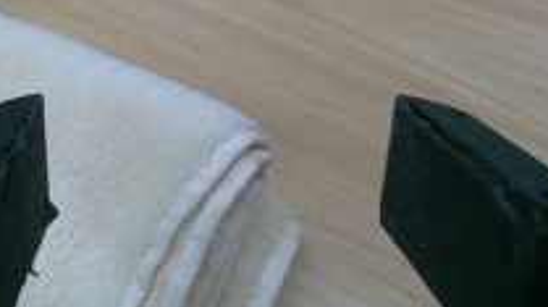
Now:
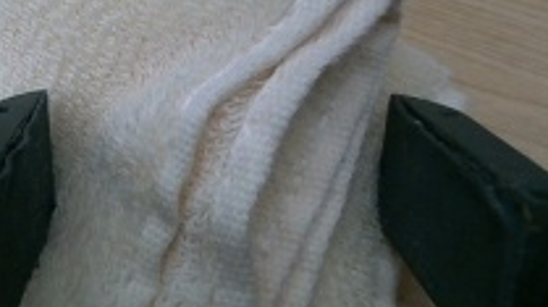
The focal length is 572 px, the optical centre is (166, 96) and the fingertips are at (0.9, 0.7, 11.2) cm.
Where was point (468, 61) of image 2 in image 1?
[307, 206]
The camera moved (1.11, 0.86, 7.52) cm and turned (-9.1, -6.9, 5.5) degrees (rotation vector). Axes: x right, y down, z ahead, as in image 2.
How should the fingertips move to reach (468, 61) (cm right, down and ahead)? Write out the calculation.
Match in image 1: (307, 206)
Lens distortion: small
With the camera's turn undone = (307, 206) rotated by (9.1, 6.9, -5.5) degrees = (386, 99)
Parallax in x = 386 - 468 = -82 px
Pixels from centre = 386 - 166 = 220 px
Depth = (focal length * move right - pixels from centre * move ahead) / parallax = (572 * 1.11 - 220 * 7.52) / (-82) = (634.92 - 1654.4) / (-82) = -1019.48 / (-82) = 12.4 cm
Right of the camera = (x - centre x) * depth / focal length = (468 - 166) * 12.4 / 572 = 6.5 cm
Down from the camera = (y - centre y) * depth / focal length = (61 - 96) * 12.4 / 572 = -0.8 cm
Offset = (right, down, depth) - fingertips = (6.5, -0.8, 12.4) - (0.9, 0.7, 11.2) = (5.6, -1.5, 1.2) cm
Is that point where the fingertips would close? no
